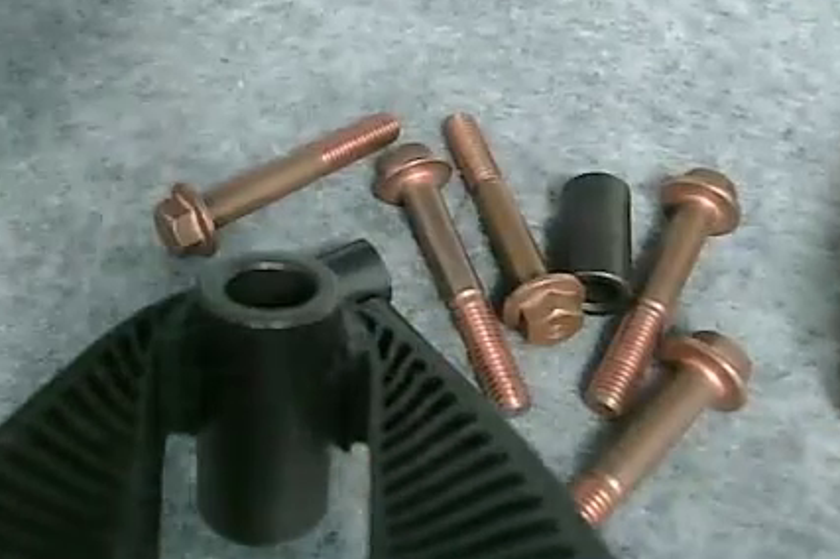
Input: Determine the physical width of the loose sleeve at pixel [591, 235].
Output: roughly 2.2 cm
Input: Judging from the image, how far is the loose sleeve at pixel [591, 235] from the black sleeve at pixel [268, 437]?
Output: roughly 12.7 cm
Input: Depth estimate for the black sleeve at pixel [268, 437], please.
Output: Depth: 11.7 cm.
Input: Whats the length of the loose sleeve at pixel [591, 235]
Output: Maybe 3.6 cm.
